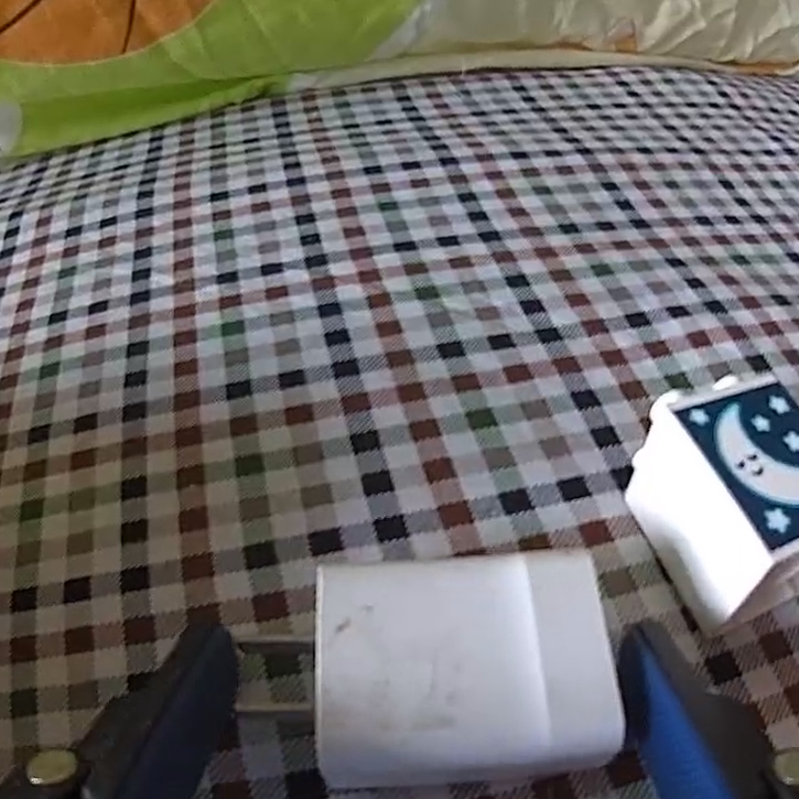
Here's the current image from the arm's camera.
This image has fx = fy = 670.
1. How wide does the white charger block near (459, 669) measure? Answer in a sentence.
To fit around the white charger block near (459, 669), the fingers should spread 4.6 cm.
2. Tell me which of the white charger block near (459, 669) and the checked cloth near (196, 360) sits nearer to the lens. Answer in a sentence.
Between the white charger block near (459, 669) and the checked cloth near (196, 360), the one that comes first in depth is the white charger block.
